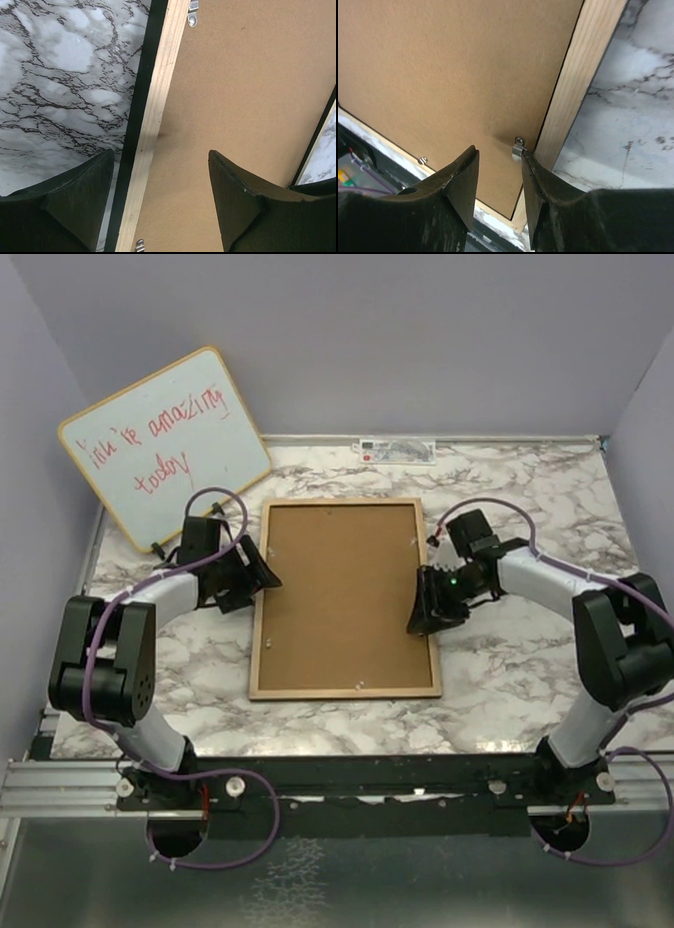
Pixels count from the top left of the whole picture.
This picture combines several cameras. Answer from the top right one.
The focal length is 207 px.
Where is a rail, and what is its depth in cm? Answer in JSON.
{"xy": [580, 79], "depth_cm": 10.2}
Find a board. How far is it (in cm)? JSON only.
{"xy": [453, 68], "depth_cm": 14.9}
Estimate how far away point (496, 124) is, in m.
0.155
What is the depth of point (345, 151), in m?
0.453
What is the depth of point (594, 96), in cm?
11.9
